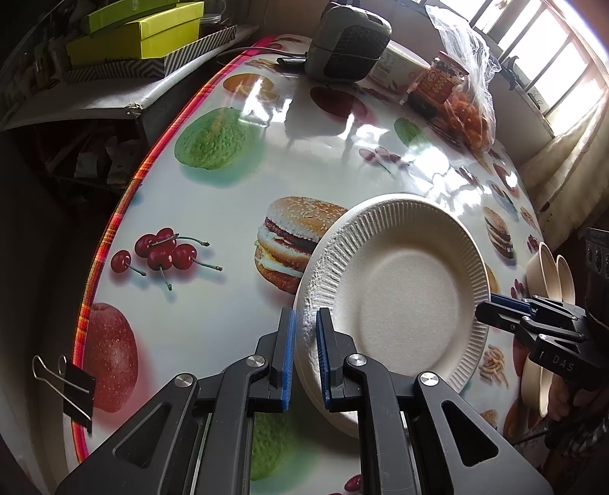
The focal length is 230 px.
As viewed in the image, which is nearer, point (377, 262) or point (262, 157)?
point (377, 262)

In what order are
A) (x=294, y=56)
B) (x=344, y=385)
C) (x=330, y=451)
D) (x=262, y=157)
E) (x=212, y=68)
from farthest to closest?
(x=212, y=68)
(x=294, y=56)
(x=262, y=157)
(x=330, y=451)
(x=344, y=385)

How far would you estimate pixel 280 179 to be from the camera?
18.8 centimetres

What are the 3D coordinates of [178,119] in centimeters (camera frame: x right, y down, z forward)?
(-13.0, -14.2, 18.9)

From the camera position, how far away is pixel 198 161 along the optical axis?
0.173 m

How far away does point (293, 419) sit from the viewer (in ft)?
0.412

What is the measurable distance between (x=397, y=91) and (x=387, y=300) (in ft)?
1.326

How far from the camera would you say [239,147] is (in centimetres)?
18.9

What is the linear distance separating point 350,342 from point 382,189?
0.550 ft

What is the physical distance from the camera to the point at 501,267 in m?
0.238

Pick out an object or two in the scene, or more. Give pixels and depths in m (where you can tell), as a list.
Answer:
- binder clip (74, 385)
- red-labelled jar (437, 82): 0.262 m
- dark heater (348, 41)
- white ribbed paper plate (400, 300): 0.151 m

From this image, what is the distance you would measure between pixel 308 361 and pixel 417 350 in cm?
8.4

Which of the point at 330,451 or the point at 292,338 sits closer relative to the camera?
the point at 292,338

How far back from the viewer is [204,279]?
0.472 ft

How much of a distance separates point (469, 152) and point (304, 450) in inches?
20.16

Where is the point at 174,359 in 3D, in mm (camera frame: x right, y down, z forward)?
(-81, 65, 121)

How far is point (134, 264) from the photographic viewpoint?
0.133 m

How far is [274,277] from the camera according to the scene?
0.517ft
